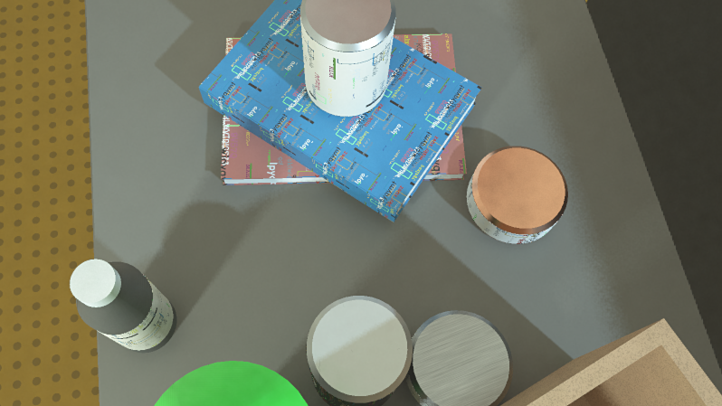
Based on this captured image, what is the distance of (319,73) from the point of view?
1.807 ft

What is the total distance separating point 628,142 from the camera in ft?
2.16

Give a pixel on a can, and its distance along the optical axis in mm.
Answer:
(358, 354), 468 mm

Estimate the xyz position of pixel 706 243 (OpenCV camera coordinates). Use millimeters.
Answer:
(514, 60, 1023)

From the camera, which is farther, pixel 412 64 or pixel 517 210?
pixel 412 64

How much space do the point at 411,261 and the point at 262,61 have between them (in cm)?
22.9

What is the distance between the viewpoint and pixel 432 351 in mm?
545

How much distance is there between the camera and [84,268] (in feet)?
1.48

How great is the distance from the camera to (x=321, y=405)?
1.837ft

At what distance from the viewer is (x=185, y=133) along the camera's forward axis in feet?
2.12

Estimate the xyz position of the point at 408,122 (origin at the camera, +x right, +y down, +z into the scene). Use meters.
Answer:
(0.043, -0.072, 0.609)

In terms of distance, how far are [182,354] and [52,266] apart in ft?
3.21

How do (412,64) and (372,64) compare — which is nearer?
(372,64)

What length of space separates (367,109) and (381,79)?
0.04 m

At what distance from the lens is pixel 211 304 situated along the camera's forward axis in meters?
0.59

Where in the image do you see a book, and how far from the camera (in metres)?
[327, 142], 0.599 metres

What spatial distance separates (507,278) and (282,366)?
21.1 centimetres

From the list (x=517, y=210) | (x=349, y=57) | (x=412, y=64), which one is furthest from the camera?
(x=412, y=64)

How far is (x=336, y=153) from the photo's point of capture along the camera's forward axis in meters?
0.59
